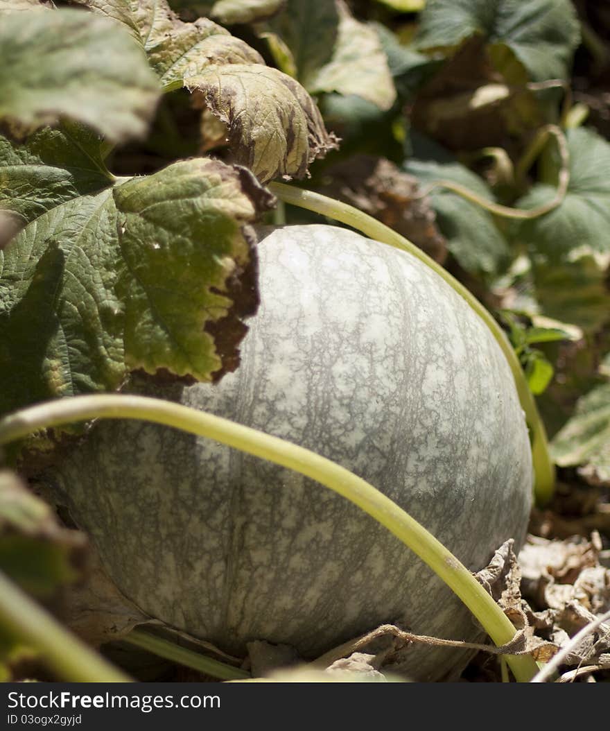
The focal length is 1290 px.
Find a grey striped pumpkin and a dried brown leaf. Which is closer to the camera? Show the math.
Grey striped pumpkin: at (349, 408), depth ≈ 64.8 cm
Dried brown leaf: at (387, 200), depth ≈ 89.8 cm
Comparison: 64.8 < 89.8
Closer: grey striped pumpkin
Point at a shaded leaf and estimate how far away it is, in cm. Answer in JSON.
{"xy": [265, 118], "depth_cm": 65.3}
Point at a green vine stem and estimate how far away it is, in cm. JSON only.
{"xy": [462, 290], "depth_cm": 74.6}
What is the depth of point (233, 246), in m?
0.608
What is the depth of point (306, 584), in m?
0.651
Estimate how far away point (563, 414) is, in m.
0.944
